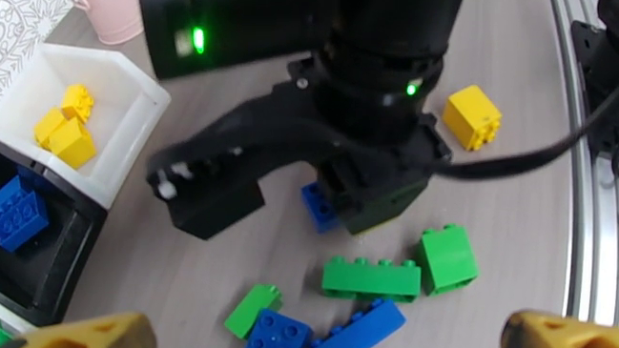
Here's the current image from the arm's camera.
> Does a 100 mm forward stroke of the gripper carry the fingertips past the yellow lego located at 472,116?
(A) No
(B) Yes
(A) No
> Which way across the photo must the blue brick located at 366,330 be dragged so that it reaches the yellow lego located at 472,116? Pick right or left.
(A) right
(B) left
(A) right
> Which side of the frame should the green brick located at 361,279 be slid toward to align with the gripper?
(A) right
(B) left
(B) left
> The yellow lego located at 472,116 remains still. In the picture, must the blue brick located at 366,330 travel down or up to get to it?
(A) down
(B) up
(B) up
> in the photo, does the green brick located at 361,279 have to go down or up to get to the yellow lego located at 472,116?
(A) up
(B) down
(A) up
